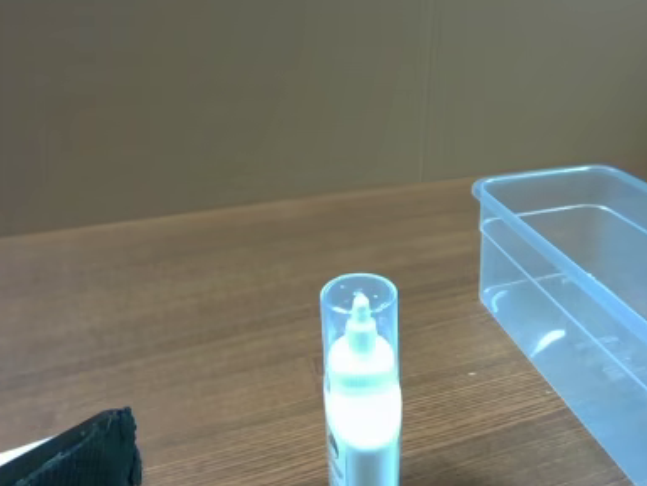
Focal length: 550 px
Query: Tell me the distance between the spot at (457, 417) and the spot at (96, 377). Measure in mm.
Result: 242 mm.
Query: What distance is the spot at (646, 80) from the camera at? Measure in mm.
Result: 667 mm.
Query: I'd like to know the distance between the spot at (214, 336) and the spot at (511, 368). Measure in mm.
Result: 217 mm.
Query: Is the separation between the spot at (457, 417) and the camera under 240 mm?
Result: No.
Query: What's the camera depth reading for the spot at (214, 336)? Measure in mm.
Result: 421 mm.
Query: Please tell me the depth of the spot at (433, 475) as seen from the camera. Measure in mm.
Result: 295 mm.
